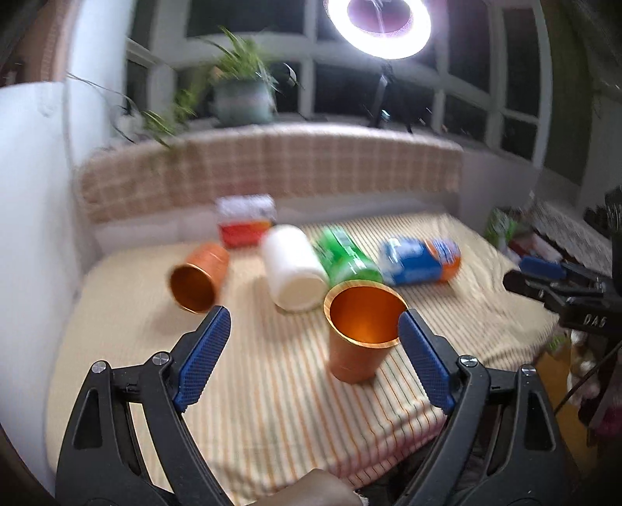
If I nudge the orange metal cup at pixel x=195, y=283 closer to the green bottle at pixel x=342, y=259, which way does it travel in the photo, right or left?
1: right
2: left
1
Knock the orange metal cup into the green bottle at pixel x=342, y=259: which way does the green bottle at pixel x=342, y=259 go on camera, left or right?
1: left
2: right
2
